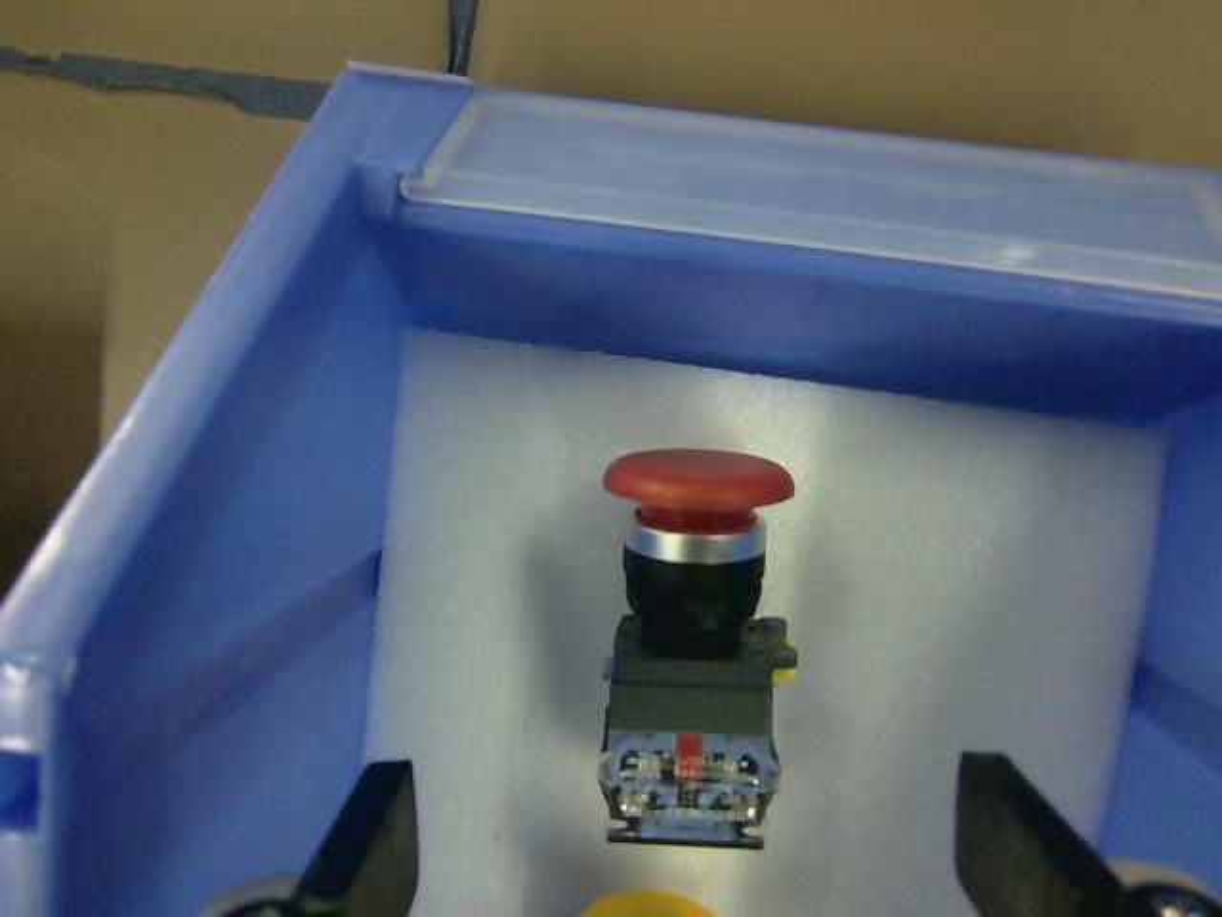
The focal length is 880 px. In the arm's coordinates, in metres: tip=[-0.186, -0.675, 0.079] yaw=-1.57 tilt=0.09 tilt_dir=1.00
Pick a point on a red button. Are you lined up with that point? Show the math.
Red button: pixel (697, 491)
Where the gripper would land: (682, 748)
Error right in the image ≈ 0.004 m
Error up in the image ≈ 0.052 m
Image right, in the arm's axes = (cos(yaw), sin(yaw)) = (cos(-1.57), sin(-1.57)) = (0.001, -1.000)
Image up, in the arm's axes = (-sin(yaw), cos(yaw)) = (1.000, 0.001)
Move = error right * image right + error up * image up = 0.004 * (0.001, -1.000) + 0.052 * (1.000, 0.001) = (0.052, -0.004) m
Target = tip + move = (-0.186, -0.675) + (0.052, -0.004) = (-0.134, -0.679) m
Length of the move = sqrt(0.052^2 + (-0.004)^2) = 0.052 m
Lined up (within 0.02 m)? 0.052 >= 0.02, so no
